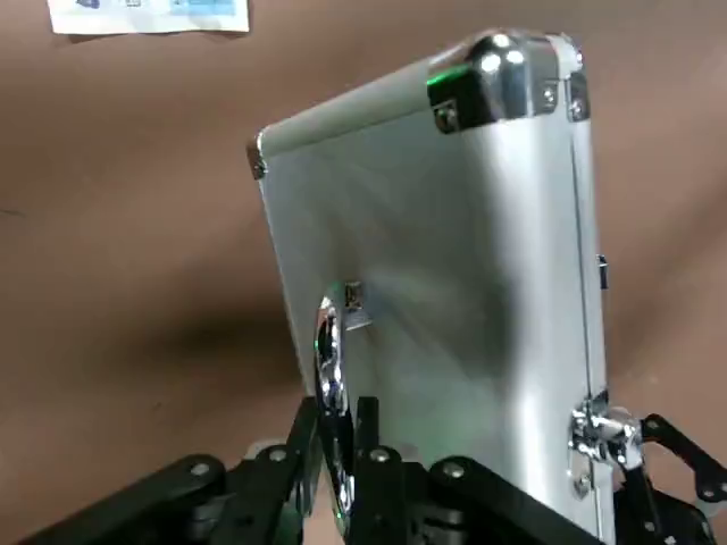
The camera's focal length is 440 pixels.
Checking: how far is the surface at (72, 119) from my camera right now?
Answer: 34.9 centimeters
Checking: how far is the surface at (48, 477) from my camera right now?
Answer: 41.4 centimeters
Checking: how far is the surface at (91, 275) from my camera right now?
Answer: 37.6 centimeters
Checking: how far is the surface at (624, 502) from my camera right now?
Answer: 28.2 centimeters
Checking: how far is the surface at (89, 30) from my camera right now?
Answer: 33.3 centimeters
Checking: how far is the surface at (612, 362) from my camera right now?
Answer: 42.3 centimeters
